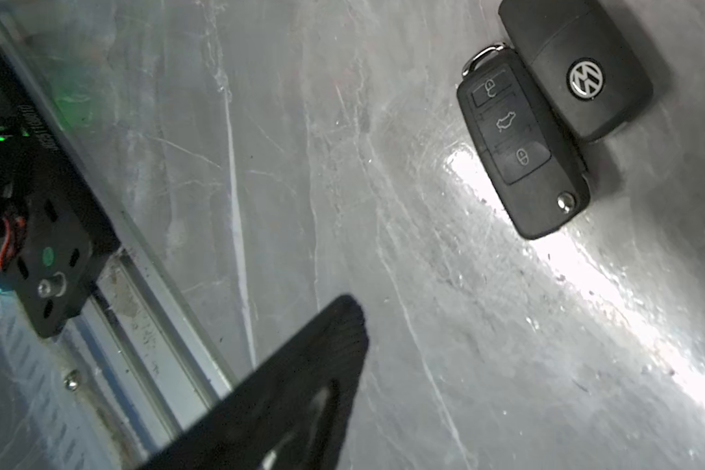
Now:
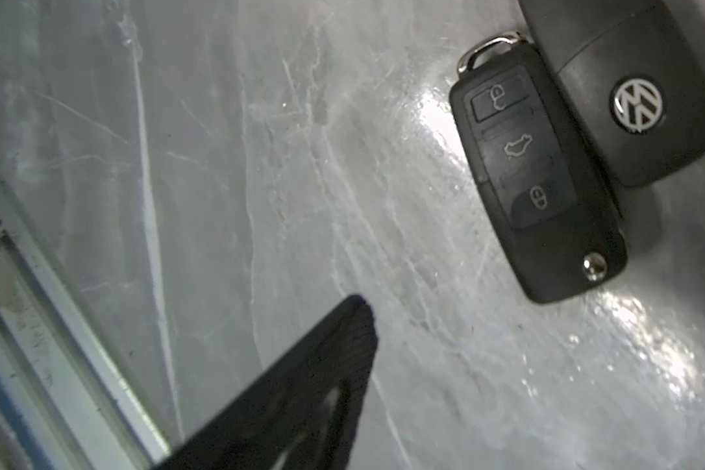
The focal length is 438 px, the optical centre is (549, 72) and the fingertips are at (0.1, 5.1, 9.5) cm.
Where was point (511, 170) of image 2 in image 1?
[502, 139]
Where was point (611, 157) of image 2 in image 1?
[571, 119]
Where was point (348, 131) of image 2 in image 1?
[386, 135]
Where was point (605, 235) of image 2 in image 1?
[572, 179]
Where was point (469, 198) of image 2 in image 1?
[477, 175]
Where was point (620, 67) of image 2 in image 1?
[572, 54]
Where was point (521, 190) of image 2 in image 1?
[510, 153]
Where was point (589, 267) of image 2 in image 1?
[562, 205]
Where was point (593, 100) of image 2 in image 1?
[555, 80]
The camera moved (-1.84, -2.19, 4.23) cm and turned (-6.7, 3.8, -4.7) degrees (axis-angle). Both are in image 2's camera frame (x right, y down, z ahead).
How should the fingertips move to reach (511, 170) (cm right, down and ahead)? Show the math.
Match in image 1: (502, 139)
Lens distortion: small
With the camera's turn undone = (502, 139) rotated by (6.7, -3.8, 4.7) degrees = (470, 82)
Parallax in y = 82 - 170 = -88 px
Pixels from centre = 82 - 72 = 10 px
Depth = (focal length * move down - pixels from centre * move ahead) / parallax = (438 * (-2.19) - 10 * 4.23) / (-88) = (-959.22 - 42.3) / (-88) = -1001.52 / (-88) = 11.4 cm
Right of the camera ~ -1.0 cm
Down from the camera ~ 2.4 cm
Offset = (right, down, depth) - fingertips = (-1.0, 2.4, 11.4) - (0.1, 5.1, 9.5) = (-1.1, -2.7, 1.9) cm
Between the fingers? no
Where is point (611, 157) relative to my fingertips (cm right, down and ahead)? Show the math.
Match in image 1: (571, 119)
Lens distortion: small
With the camera's turn undone = (571, 119) rotated by (6.7, -3.8, 4.7) degrees = (540, 68)
Parallax in y = 68 - 157 = -89 px
Pixels from centre = 68 - 72 = -4 px
Depth = (focal length * move down - pixels from centre * move ahead) / parallax = (438 * (-2.19) - (-4) * 4.23) / (-89) = (-959.22 - (-16.92)) / (-89) = -942.3 / (-89) = 10.6 cm
Right of the camera ~ 1.5 cm
Down from the camera ~ 1.9 cm
Offset = (right, down, depth) - fingertips = (1.5, 1.9, 10.6) - (0.1, 5.1, 9.5) = (1.4, -3.2, 1.1) cm
Between the fingers? no
